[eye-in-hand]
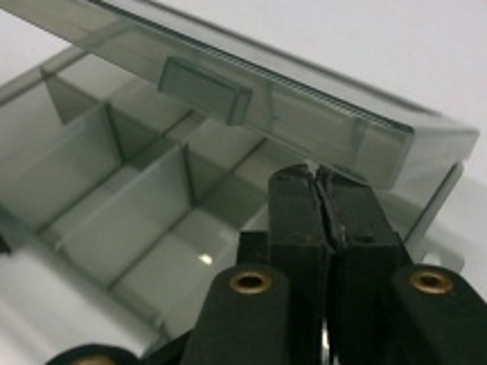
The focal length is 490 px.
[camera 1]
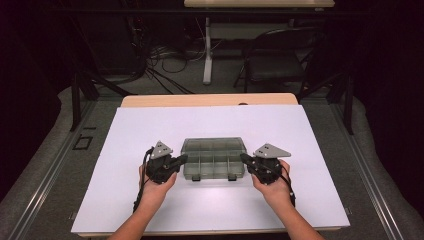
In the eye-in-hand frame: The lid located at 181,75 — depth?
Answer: Approx. 9.5 cm
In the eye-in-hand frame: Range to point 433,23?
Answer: Approx. 33.3 cm
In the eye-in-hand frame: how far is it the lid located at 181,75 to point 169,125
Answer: Approx. 17.2 cm
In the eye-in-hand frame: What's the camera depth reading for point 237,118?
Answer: Approx. 9.1 cm
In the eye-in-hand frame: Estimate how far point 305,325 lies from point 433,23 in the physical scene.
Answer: Approx. 31.6 cm
